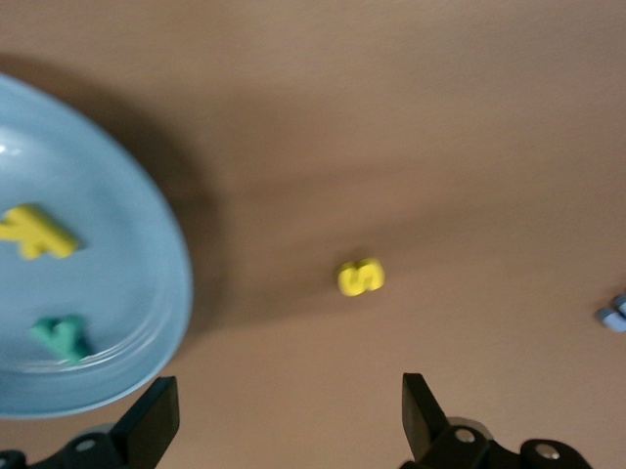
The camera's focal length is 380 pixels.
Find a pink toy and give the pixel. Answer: not in frame
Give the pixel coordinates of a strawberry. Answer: not in frame
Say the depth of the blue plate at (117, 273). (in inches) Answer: 8.3 in
